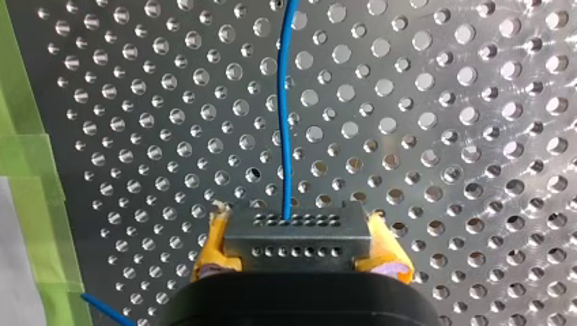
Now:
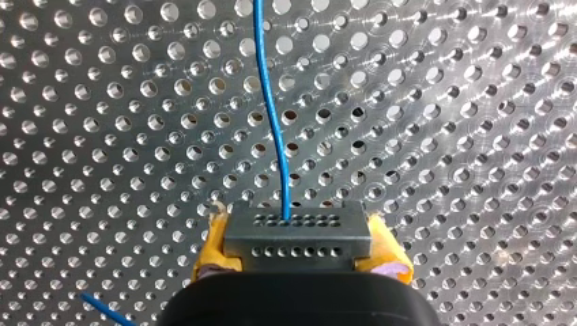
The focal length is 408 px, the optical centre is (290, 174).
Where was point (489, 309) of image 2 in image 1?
out of view
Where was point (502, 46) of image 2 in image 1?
out of view
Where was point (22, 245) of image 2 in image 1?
out of view
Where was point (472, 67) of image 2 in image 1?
out of view
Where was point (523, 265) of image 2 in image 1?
out of view
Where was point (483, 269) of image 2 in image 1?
out of view
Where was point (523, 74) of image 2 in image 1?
out of view
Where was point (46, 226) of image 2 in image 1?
out of view
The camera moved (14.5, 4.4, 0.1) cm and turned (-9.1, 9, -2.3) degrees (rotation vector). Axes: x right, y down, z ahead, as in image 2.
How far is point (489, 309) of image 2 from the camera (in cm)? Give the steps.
In image 1: out of view, so can't triangulate
Depth ≈ 28.6 cm
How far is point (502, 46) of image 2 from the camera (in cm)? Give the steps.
In image 1: out of view, so can't triangulate
Depth ≈ 21.5 cm
